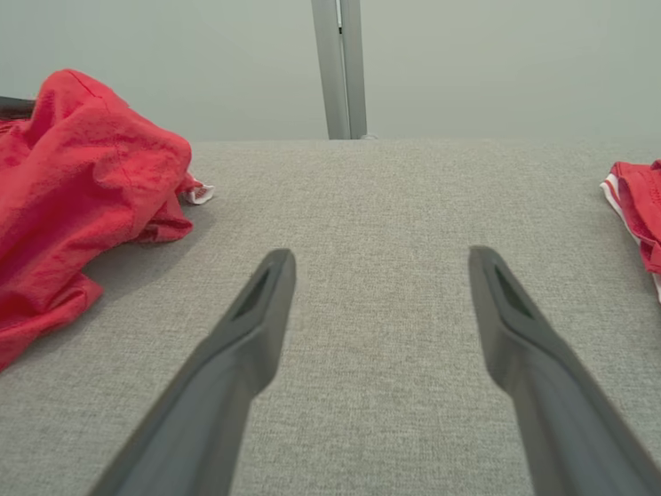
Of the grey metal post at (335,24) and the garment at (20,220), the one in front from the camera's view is the garment.
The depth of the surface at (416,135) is 76.3 centimetres.
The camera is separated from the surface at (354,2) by 65.4 centimetres.
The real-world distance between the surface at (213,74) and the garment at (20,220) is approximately 59.7 centimetres.
